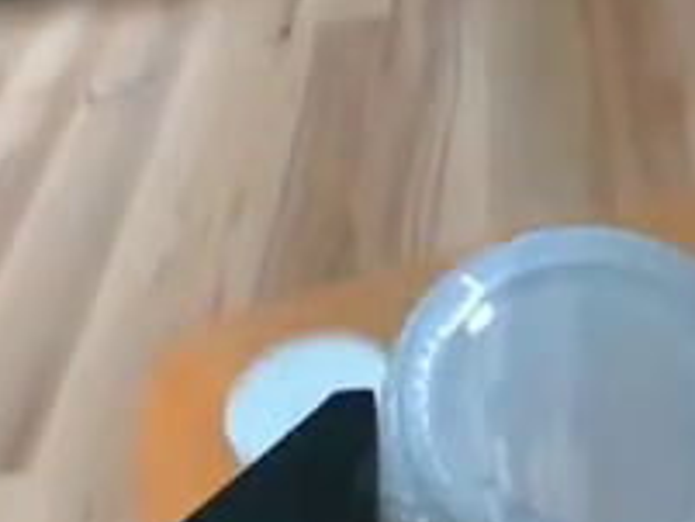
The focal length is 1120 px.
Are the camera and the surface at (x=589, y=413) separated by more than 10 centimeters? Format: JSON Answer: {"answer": false}
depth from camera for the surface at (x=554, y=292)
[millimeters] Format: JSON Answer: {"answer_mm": 88}
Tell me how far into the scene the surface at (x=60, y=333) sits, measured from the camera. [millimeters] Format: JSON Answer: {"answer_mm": 385}
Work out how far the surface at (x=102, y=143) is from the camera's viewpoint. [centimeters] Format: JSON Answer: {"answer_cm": 47.6}
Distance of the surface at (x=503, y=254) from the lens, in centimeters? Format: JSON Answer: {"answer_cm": 9.2}
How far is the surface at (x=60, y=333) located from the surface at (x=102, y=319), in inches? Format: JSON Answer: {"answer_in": 0.6}
